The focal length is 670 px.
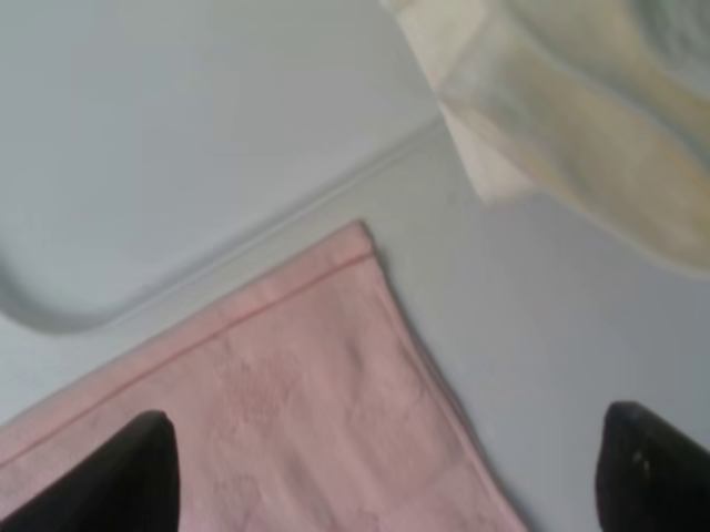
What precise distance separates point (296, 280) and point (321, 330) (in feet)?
0.085

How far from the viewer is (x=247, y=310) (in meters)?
0.305

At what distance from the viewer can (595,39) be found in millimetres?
334

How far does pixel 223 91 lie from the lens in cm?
30.0

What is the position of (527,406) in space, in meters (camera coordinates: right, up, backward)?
(0.086, -0.072, -0.338)

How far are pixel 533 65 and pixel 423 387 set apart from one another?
164mm

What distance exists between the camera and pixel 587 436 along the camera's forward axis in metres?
0.346

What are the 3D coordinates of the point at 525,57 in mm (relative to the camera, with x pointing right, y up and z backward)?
(83, 99, -328)

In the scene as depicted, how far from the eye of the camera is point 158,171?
295 millimetres

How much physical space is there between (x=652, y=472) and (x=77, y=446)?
259mm

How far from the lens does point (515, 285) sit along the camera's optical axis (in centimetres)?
33.5

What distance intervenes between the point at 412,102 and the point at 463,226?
0.064m

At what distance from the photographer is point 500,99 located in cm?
32.7

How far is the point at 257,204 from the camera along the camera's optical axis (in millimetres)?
305

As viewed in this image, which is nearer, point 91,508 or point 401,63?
point 91,508

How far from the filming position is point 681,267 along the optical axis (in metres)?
0.353

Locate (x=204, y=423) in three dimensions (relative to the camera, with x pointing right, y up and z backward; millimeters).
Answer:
(-67, -72, -302)

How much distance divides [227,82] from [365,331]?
0.425 feet

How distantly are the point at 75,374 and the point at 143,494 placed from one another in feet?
0.711
